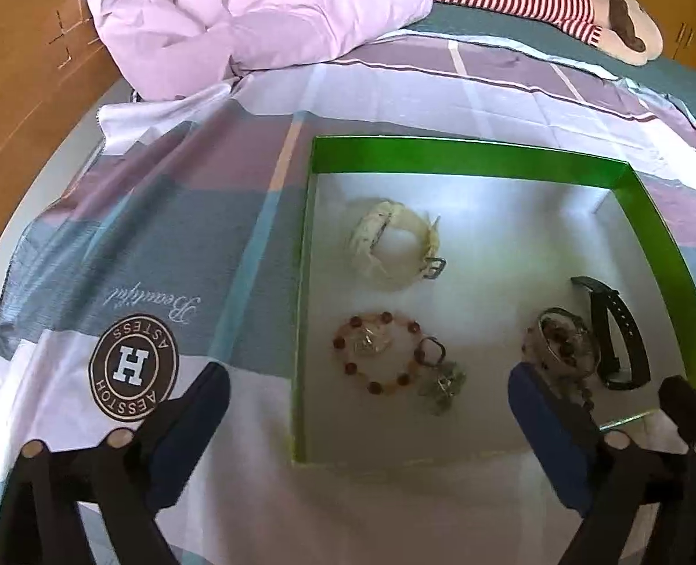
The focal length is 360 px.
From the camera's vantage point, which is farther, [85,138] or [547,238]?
[85,138]

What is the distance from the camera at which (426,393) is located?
213mm

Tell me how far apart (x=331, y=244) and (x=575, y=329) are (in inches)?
7.82

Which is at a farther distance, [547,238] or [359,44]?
[359,44]

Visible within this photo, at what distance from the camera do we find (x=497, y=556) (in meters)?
0.156

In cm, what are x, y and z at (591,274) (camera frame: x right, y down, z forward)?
(20.8, -0.5, 25.5)

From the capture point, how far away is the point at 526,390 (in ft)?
0.298

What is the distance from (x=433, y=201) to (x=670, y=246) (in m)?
0.203

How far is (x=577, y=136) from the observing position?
363mm

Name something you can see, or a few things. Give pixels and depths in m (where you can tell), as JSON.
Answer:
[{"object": "red bead bracelet", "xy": [377, 352]}, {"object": "plaid bedsheet", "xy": [136, 257], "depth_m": 0.266}, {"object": "bangle", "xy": [565, 347]}, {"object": "black strap", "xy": [615, 332]}, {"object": "green charm", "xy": [440, 373], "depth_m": 0.213}, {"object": "green-walled tray", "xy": [461, 162], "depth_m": 0.246}]

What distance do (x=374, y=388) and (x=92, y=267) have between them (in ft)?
0.789

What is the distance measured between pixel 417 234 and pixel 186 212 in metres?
0.199

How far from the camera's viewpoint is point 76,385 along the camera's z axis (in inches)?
8.19

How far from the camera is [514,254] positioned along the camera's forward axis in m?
0.266

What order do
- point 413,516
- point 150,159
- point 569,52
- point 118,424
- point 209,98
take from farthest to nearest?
1. point 569,52
2. point 209,98
3. point 150,159
4. point 118,424
5. point 413,516

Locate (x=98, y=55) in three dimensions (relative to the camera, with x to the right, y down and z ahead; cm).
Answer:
(-36.3, -31.3, 33.7)

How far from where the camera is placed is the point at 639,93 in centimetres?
44.6

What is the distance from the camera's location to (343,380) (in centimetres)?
21.9
